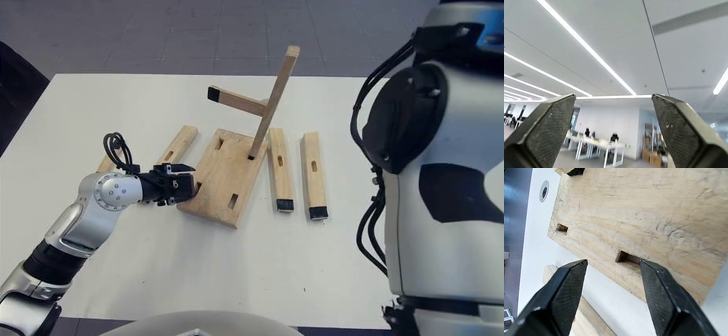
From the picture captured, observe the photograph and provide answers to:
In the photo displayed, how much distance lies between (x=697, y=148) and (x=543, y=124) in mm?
77

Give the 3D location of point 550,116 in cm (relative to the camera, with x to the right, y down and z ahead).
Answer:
(-3.8, 1.5, 6.4)

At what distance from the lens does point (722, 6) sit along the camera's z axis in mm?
1013

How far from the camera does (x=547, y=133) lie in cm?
6.1

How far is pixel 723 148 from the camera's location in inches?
1.59

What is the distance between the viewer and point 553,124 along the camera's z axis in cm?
6.6

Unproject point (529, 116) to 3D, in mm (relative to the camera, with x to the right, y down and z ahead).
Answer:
(-48, 14, 60)

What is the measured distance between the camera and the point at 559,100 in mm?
75

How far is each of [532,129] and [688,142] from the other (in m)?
0.079

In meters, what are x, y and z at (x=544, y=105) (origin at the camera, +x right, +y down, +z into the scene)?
(-0.044, 0.009, 0.067)

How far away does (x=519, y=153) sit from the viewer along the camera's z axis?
48 mm

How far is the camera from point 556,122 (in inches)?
2.74

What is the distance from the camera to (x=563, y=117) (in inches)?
3.08

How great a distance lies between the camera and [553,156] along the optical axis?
0.214 feet
